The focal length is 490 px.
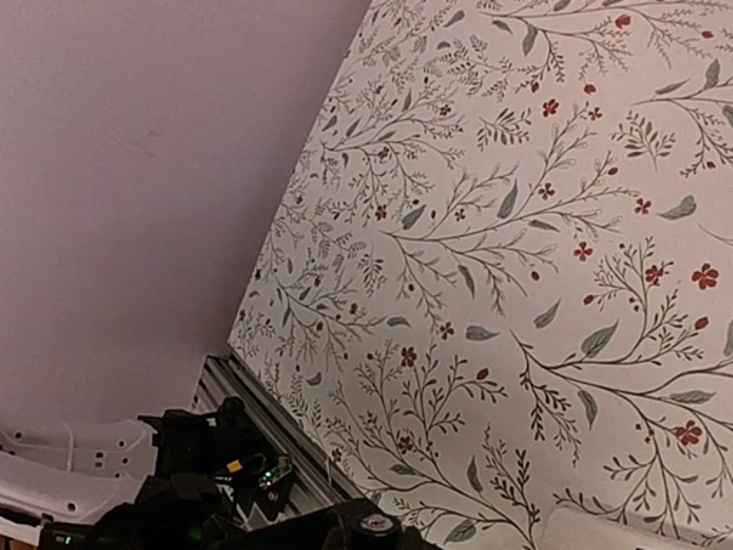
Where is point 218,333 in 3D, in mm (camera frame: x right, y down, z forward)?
(-236, 91, 753)

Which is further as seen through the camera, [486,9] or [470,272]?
[486,9]

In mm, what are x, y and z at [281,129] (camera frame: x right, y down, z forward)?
(-131, -225, 727)

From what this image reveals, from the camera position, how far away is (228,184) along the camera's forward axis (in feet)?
2.31

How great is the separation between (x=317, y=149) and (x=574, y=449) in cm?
51.2

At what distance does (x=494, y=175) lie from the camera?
16.08 inches

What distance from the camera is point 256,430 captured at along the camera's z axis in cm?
56.7

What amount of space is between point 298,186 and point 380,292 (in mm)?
259

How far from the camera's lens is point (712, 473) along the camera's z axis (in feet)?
0.71

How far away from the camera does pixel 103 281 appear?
2.063 feet

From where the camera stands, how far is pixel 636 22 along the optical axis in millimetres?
329

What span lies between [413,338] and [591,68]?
0.28 meters

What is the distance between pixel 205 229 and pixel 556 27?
1.778 ft

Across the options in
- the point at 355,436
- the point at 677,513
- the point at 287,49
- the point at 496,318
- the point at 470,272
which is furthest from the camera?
the point at 287,49

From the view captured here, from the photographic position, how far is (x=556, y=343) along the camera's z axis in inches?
12.76

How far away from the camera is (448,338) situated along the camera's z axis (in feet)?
1.31

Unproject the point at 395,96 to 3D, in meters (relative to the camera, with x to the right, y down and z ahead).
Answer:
(0.035, -0.212, 0.556)

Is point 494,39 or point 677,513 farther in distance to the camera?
point 494,39

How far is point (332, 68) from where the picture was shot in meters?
0.75

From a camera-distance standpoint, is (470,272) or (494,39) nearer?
(470,272)

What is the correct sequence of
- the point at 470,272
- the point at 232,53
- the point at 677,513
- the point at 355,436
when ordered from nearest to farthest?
the point at 677,513 → the point at 470,272 → the point at 355,436 → the point at 232,53

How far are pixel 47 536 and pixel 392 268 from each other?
37.1cm

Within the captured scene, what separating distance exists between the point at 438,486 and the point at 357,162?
37.6 centimetres
